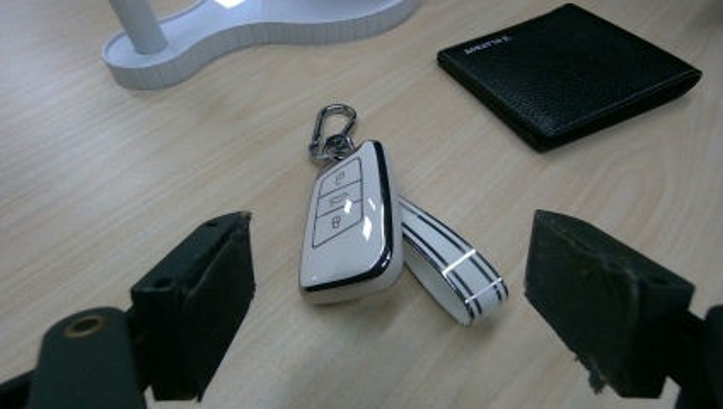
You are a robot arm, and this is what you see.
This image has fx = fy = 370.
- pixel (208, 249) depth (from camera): 7.5 centimetres
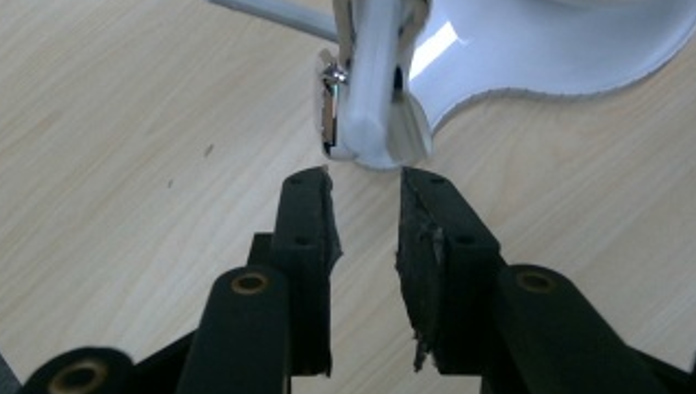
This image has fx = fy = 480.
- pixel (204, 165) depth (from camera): 30.0 centimetres
